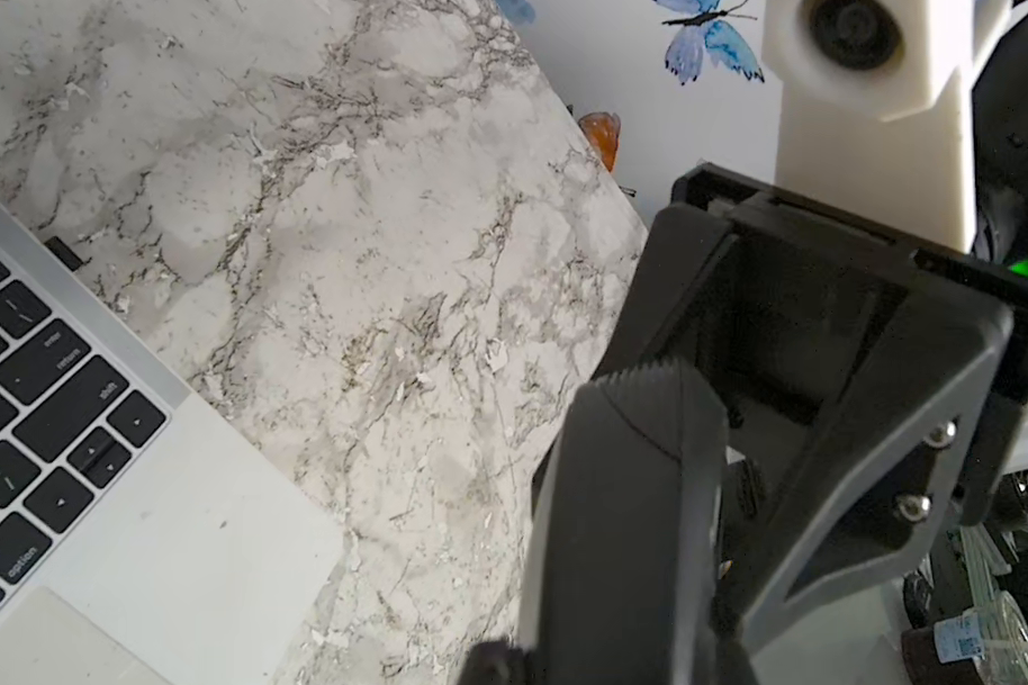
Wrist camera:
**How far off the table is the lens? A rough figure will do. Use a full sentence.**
The camera is 0.32 m above the table.

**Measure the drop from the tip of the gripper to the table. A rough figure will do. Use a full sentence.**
The fingertips are 0.25 m off the table.

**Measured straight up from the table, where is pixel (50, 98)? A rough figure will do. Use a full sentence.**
Relative to the table, the height of pixel (50, 98) is 0.00 m.

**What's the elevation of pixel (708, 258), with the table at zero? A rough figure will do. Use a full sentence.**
Relative to the table, the height of pixel (708, 258) is 0.26 m.

